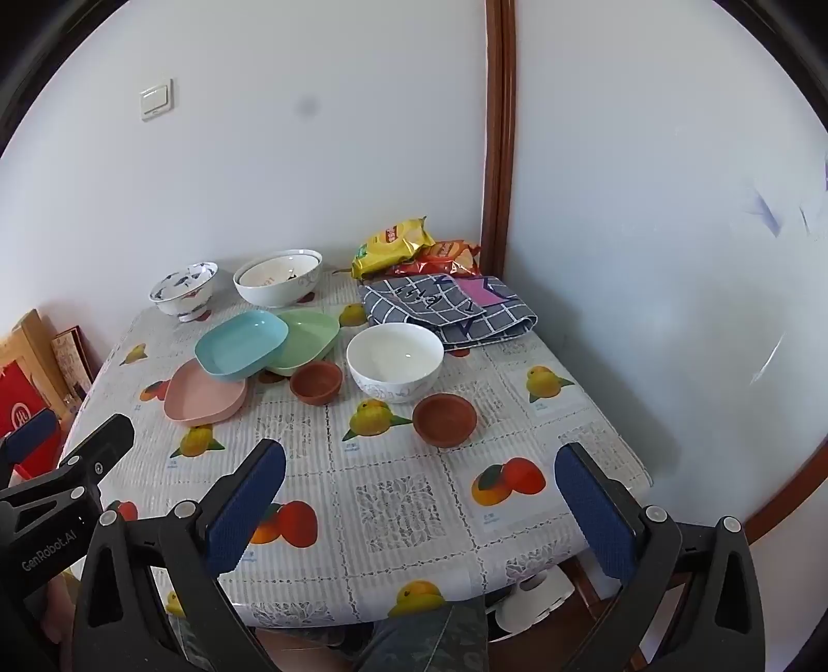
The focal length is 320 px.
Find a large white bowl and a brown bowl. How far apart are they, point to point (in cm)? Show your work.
Large white bowl: pixel (194, 292), depth ≈ 51.6 cm
Brown bowl: pixel (444, 421), depth ≈ 36.1 cm
Difference across the image ≈ 52.2 cm
Depth difference = 51.6 − 36.1 = 15.5 cm
Straight-line distance = √(difference across the image² + depth difference²) = √(52.2² + 15.5²) = 54.5 cm
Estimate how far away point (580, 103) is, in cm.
39.4
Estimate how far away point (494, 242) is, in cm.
79.6
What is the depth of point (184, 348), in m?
0.488
